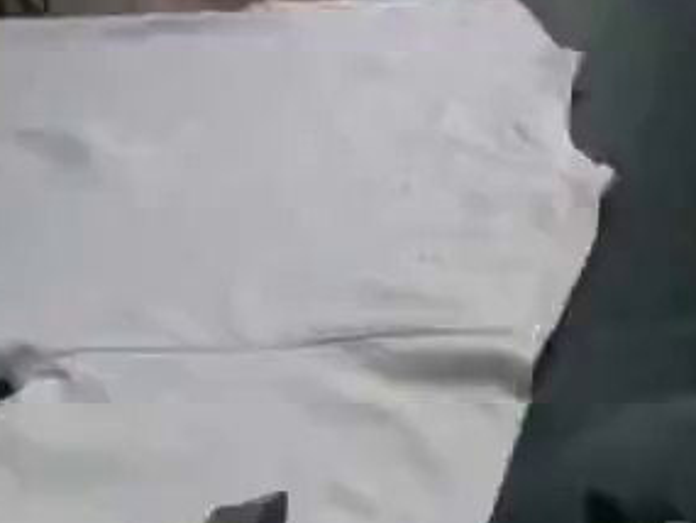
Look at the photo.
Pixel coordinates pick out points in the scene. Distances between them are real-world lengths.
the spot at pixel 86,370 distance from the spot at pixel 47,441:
0.040 m
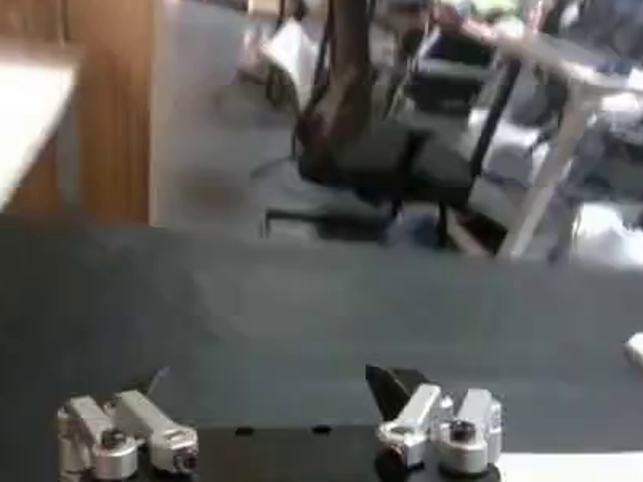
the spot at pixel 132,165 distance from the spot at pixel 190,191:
1.307 m
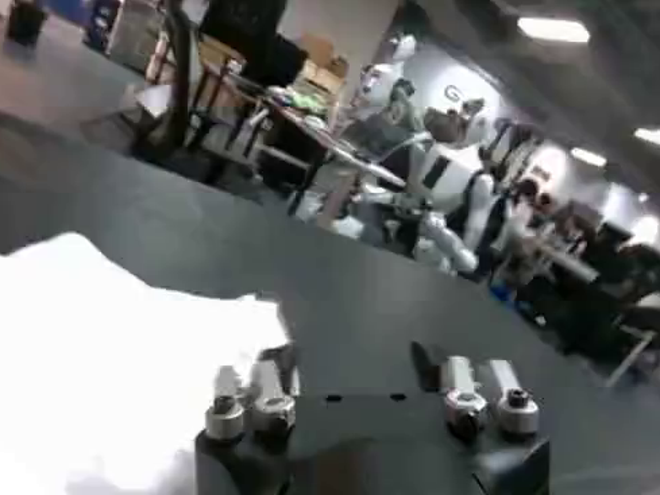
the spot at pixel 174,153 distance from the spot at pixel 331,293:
1.350 m
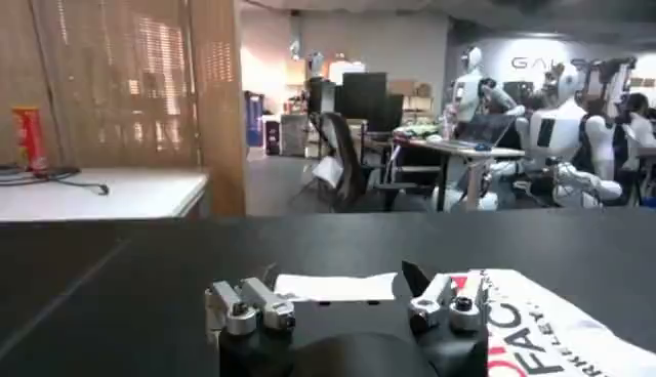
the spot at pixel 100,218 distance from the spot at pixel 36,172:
0.631 m
